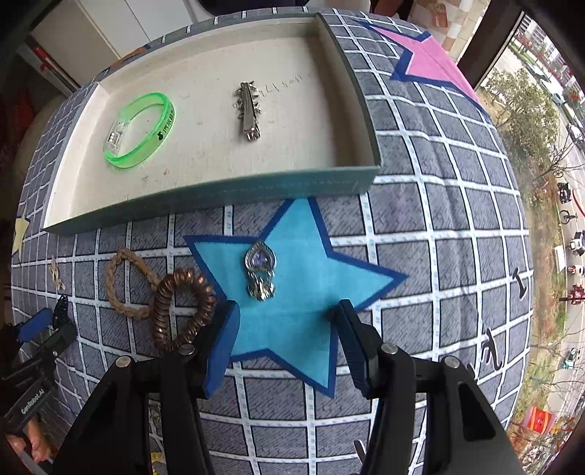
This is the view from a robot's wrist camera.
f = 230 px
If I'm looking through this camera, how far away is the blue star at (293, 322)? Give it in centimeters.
12.8

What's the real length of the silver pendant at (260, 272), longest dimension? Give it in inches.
1.4

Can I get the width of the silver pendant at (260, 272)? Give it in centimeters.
1.7

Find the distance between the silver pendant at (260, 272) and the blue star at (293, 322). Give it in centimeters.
3.5

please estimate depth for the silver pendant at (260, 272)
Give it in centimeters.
13.1

